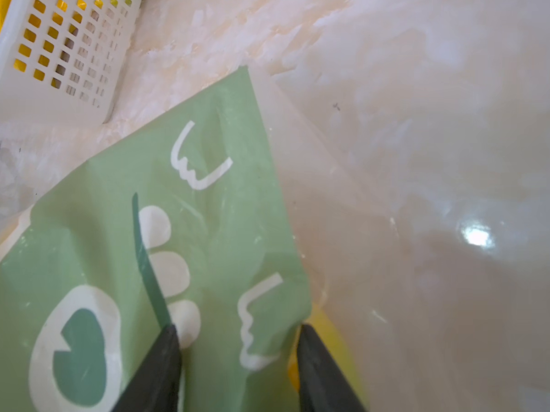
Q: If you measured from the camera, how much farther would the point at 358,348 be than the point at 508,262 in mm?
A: 21 millimeters
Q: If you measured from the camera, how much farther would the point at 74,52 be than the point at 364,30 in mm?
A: 47 millimeters
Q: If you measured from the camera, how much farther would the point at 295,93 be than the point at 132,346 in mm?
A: 79 millimeters
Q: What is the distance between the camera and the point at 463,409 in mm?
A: 133 millimeters
